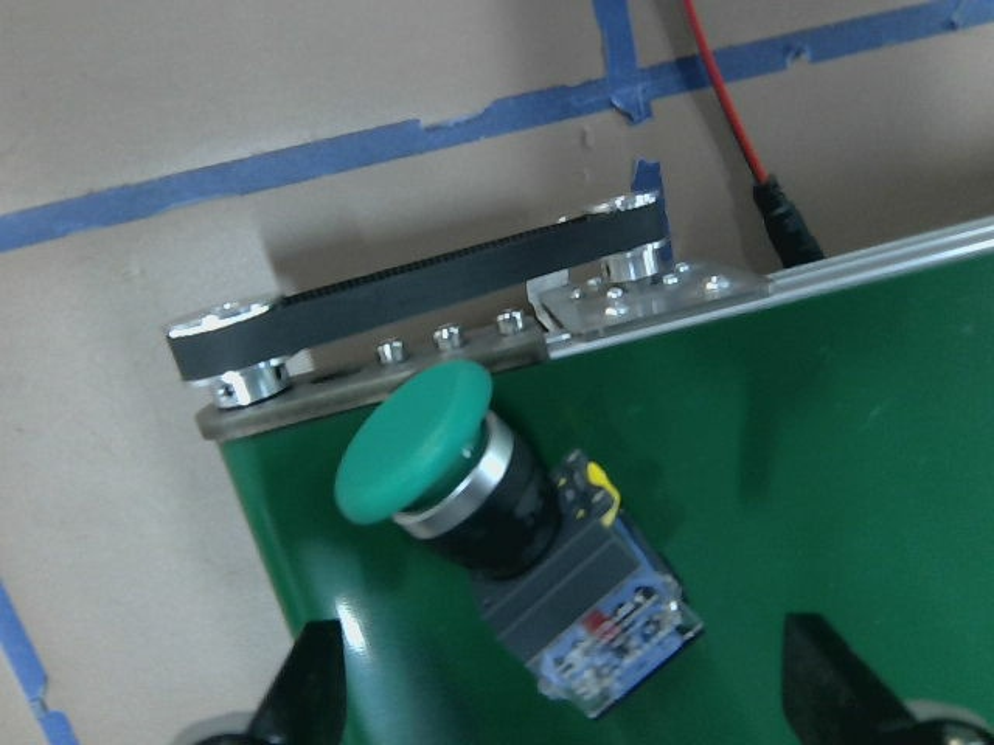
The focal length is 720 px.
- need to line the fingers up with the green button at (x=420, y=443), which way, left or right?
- Left for the green button at (x=420, y=443).
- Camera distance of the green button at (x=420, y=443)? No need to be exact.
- 138 millimetres from the camera.
